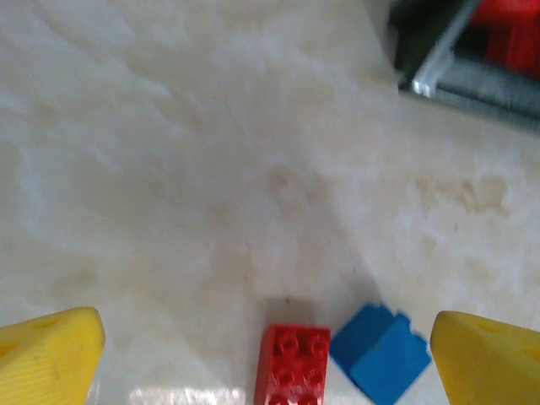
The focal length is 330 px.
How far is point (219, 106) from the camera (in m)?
0.182
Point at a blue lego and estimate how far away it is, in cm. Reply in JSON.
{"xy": [375, 349], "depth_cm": 16.5}
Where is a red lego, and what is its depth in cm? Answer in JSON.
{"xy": [293, 359], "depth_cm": 16.4}
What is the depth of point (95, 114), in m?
0.166
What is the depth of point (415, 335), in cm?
17.2
